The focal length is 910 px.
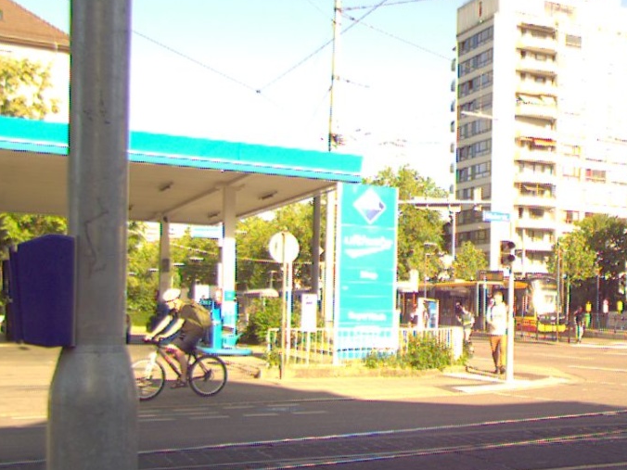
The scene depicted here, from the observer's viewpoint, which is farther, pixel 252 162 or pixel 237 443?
pixel 252 162

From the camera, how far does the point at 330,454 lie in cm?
815

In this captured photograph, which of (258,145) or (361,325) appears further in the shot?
(258,145)

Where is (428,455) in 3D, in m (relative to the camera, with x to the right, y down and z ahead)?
(1.01, 1.88, 7.96)

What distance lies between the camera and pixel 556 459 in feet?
25.4

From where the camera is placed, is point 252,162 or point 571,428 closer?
point 571,428

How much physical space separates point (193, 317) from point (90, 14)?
13.7 meters

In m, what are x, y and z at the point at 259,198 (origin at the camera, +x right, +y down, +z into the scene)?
(-1.71, -1.13, 31.94)

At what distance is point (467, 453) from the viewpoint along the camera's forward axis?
7995mm

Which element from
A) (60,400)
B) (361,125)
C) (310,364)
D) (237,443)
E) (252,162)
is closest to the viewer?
(237,443)

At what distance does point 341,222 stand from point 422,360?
3332 mm

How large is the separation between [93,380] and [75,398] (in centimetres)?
167

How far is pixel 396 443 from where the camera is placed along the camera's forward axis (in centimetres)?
882

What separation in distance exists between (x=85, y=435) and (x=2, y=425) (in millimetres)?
1869

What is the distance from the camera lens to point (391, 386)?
1632 cm

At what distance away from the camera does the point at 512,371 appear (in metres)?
19.2

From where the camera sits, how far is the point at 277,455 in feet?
26.8

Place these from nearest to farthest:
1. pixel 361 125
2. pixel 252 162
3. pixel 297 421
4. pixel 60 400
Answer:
pixel 297 421
pixel 60 400
pixel 252 162
pixel 361 125

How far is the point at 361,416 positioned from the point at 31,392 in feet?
20.6

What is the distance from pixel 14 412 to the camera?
41.9 feet

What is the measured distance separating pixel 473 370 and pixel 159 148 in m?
9.23

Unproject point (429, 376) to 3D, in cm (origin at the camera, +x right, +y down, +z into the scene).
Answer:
(227, 267, 1773)

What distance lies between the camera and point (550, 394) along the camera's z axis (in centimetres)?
1418
